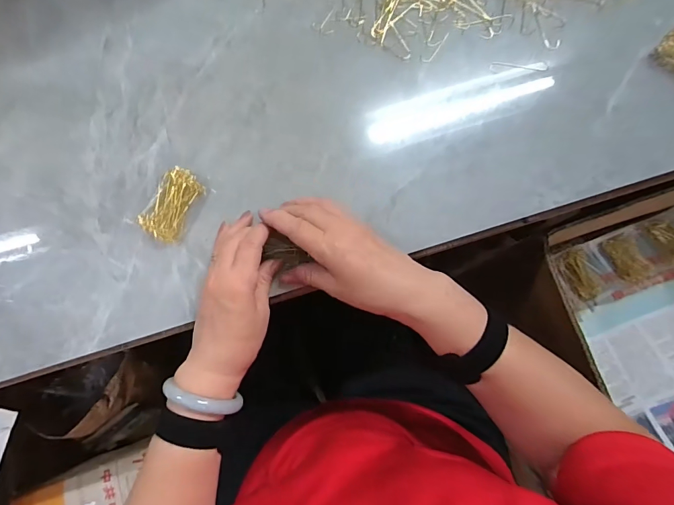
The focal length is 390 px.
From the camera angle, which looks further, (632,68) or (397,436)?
(632,68)

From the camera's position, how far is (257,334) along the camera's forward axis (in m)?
0.332

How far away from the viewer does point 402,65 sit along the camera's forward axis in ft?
1.444

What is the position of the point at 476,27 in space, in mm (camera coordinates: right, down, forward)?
(155, -254, 457)

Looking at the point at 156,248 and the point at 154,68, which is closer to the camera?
the point at 156,248

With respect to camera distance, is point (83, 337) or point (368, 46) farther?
point (368, 46)

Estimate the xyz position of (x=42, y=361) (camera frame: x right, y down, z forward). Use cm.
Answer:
(-27.9, 10.3, 35.2)

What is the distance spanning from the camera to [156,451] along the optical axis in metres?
0.301

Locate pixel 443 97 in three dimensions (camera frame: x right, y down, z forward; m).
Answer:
(0.113, -0.167, 0.431)

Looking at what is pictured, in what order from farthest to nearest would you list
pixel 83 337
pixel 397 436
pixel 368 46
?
1. pixel 368 46
2. pixel 397 436
3. pixel 83 337

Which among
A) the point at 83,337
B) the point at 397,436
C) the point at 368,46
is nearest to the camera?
the point at 83,337

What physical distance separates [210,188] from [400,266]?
0.210m

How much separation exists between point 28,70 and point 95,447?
1.927 ft

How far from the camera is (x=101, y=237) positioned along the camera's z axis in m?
0.378

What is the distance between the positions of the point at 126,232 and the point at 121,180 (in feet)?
0.194

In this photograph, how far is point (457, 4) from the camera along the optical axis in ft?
1.513

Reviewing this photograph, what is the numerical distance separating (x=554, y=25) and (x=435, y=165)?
224 mm

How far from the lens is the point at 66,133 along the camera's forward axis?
0.406 meters

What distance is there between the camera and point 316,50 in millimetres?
438

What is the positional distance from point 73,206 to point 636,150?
0.586 m

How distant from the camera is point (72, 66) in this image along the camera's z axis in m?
0.421

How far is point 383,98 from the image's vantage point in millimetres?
429

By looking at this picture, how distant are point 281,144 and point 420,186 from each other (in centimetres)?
15.1
